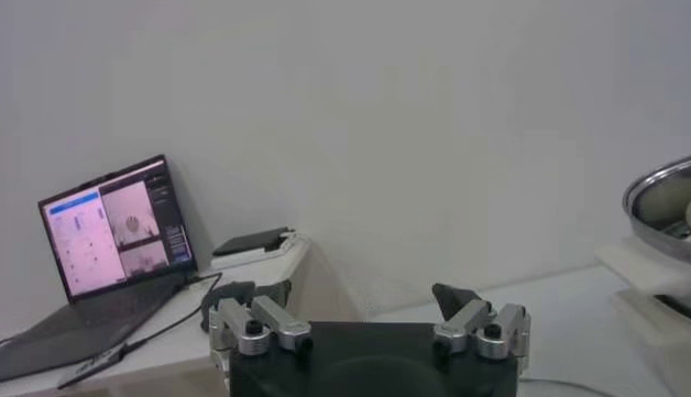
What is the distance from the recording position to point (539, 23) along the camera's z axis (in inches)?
22.43

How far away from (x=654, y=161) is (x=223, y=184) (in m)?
0.779

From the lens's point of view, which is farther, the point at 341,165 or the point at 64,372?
the point at 341,165

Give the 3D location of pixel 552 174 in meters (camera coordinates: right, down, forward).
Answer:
(0.360, -0.042, 0.622)

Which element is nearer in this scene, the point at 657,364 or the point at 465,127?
the point at 657,364

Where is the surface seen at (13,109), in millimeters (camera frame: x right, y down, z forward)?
(-727, -195, 795)

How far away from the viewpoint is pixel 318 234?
0.733 metres

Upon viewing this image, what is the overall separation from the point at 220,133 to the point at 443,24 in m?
0.458

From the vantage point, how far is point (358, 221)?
0.710 metres

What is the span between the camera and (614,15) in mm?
549

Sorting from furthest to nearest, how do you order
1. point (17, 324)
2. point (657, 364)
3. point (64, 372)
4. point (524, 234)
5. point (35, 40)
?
point (17, 324)
point (35, 40)
point (524, 234)
point (64, 372)
point (657, 364)

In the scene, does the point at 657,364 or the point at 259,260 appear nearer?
the point at 657,364

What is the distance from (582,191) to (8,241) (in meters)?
1.285

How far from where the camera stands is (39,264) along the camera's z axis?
893mm

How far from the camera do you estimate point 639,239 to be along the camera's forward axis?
346 millimetres

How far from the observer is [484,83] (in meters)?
0.606

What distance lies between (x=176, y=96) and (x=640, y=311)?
0.790 metres

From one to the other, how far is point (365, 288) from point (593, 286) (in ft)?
1.320

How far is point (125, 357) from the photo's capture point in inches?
19.25

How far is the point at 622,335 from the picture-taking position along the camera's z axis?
482 mm

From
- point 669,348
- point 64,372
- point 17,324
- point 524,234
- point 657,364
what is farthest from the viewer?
point 17,324

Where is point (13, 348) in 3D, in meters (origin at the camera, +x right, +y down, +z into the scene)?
(-0.613, 0.276, 0.670)

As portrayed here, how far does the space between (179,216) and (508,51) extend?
0.687m
